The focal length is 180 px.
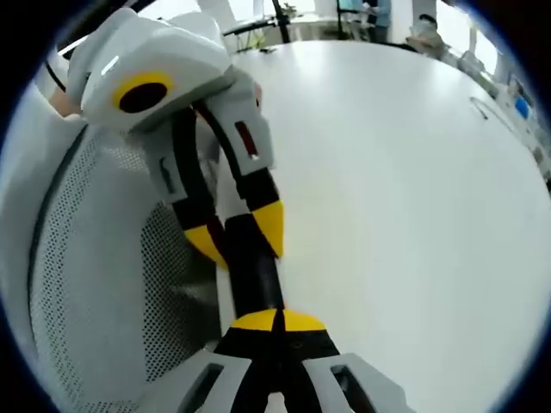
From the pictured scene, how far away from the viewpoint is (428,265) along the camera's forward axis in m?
0.115

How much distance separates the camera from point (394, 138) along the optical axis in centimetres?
16.9

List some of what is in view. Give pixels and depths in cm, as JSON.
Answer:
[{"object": "wide white table", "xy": [387, 172], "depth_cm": 15.5}]

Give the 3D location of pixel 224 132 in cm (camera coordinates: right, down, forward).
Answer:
(-3.1, -5.3, 9.5)

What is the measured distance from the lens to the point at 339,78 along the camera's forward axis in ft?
0.786

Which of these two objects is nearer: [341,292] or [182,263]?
[341,292]

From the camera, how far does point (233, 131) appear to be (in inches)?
3.75

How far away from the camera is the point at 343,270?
0.133 m

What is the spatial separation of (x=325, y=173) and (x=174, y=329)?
8.51 inches

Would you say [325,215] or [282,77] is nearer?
[325,215]

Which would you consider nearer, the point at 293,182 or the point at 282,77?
the point at 293,182

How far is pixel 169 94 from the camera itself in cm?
5.8

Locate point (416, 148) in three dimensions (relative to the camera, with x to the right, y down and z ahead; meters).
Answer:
(0.168, -0.089, 0.158)

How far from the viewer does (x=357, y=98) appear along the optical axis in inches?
8.20

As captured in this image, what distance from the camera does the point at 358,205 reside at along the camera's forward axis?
0.492ft

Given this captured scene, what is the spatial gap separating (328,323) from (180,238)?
0.543 feet

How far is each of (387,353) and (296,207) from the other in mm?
153

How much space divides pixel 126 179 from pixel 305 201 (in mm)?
193
